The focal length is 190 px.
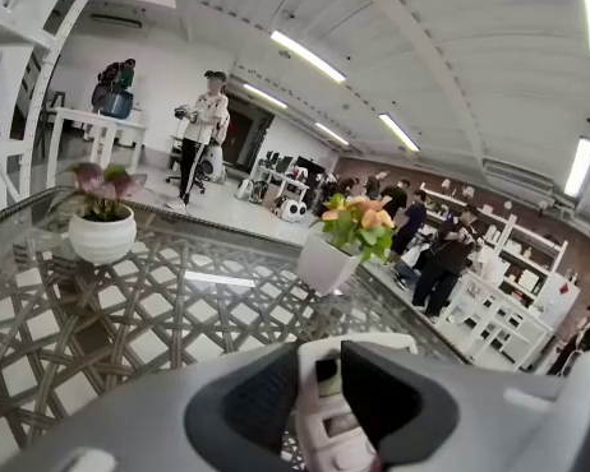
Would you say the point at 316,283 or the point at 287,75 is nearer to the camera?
the point at 316,283

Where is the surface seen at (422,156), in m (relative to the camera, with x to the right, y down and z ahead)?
(3.218, -2.126, 4.192)

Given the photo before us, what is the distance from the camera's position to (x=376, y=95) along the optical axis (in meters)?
2.929

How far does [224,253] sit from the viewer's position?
26.2 cm

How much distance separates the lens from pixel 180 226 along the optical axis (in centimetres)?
26.9

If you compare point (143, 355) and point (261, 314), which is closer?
point (143, 355)

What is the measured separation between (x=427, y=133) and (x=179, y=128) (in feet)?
16.424

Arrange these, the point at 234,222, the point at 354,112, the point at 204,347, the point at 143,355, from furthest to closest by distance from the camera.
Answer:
the point at 354,112
the point at 234,222
the point at 204,347
the point at 143,355

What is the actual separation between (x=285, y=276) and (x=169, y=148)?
4.527 meters

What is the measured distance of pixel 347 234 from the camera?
0.232 meters

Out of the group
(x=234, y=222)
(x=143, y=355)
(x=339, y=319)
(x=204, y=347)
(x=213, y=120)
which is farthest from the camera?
(x=234, y=222)

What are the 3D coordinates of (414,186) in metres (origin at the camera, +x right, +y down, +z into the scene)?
(2.988, -1.296, 4.289)

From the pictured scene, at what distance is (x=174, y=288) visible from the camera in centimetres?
16.5

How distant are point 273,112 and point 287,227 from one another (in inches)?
143.02

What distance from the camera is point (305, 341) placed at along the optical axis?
17.2 cm

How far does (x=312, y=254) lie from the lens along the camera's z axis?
0.244 m

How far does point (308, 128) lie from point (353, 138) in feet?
4.366

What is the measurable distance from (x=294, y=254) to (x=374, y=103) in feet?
13.910

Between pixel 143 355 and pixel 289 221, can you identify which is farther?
pixel 289 221

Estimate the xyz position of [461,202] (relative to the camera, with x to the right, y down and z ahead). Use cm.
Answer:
(315.5, -71.2, 290.7)

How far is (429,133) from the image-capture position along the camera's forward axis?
10.162 ft

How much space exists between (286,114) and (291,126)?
37.5 cm

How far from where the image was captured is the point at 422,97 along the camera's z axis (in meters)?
2.288
